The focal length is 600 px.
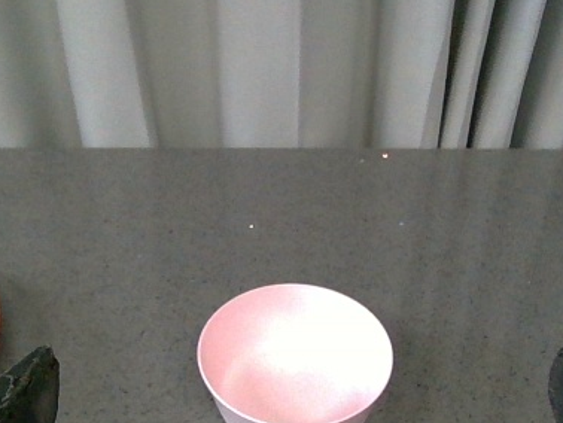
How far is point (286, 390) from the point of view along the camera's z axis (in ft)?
1.32

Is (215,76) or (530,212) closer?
(530,212)

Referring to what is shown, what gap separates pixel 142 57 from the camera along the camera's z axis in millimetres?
681

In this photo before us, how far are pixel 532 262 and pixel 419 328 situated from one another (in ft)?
0.49

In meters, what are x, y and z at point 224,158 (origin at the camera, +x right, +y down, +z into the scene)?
(-0.070, -0.064, 0.718)

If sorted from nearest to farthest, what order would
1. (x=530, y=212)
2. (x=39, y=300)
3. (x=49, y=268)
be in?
(x=39, y=300) < (x=49, y=268) < (x=530, y=212)

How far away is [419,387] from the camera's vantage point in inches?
16.14

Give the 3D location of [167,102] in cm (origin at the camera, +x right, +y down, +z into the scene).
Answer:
(-14.0, -13.4, 72.5)

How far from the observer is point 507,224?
59.5cm

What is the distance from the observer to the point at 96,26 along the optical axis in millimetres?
647

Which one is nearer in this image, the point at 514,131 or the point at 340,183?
the point at 340,183

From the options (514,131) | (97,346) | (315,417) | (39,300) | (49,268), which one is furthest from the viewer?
(514,131)

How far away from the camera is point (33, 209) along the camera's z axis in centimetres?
60.2

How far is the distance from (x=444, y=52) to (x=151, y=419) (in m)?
0.48

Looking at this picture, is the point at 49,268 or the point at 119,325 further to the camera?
the point at 49,268

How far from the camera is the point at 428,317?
0.47 metres

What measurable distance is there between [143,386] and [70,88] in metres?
0.45

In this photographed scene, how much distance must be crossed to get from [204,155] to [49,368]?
2.106 feet

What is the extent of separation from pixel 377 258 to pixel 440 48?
0.25 metres

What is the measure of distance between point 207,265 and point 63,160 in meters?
0.29

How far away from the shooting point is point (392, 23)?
2.112 feet

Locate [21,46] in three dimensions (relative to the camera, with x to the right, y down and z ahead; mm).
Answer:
(-308, -195, 692)

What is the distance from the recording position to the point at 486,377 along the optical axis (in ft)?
1.37
